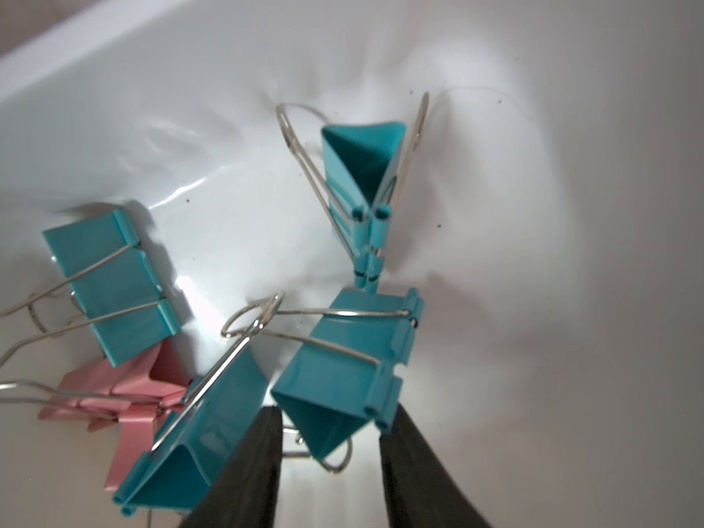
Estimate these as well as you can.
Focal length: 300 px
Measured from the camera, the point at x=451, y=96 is 0.11 m away.
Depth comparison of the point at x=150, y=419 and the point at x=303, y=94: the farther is the point at x=150, y=419.
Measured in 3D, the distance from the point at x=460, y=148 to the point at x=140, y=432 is 0.17 m.
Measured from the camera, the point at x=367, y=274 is 0.10 m away.
